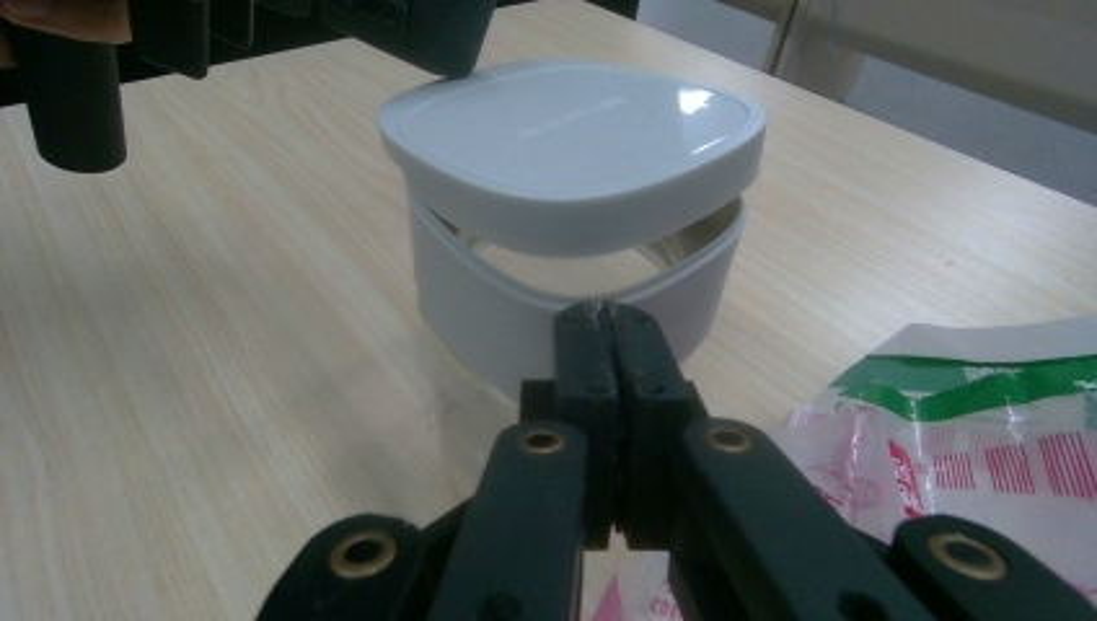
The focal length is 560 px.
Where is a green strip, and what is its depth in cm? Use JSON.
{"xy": [930, 389], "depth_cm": 16.9}
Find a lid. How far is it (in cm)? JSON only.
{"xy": [570, 156], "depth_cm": 12.7}
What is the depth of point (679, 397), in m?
0.08
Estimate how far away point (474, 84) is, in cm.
15.8
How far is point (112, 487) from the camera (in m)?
0.18
